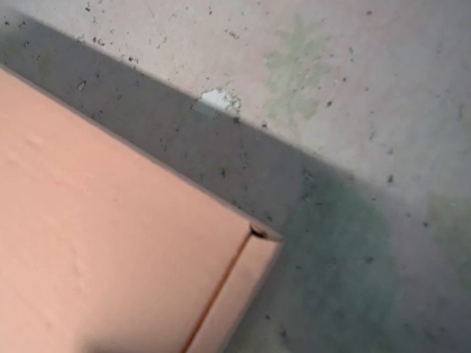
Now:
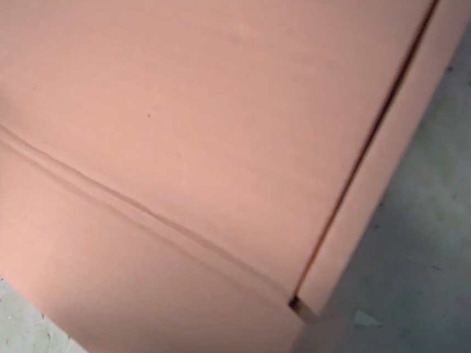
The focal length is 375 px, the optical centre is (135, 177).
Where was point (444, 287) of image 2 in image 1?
out of view
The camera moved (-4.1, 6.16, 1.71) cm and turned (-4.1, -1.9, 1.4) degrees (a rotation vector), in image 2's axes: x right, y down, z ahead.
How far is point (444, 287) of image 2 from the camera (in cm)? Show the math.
In image 1: out of view, so can't triangulate
Depth by eye ≈ 10.2 cm
